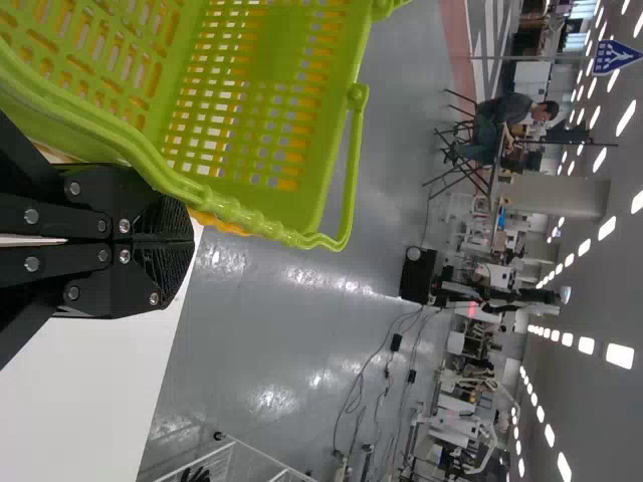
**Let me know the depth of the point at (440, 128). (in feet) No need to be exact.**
15

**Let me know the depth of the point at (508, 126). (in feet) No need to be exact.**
14

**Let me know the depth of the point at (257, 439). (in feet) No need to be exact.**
7

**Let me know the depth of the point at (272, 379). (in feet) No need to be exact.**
7

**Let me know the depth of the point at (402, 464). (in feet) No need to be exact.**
21

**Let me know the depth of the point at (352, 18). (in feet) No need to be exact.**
1

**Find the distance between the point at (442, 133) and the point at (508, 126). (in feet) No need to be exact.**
2

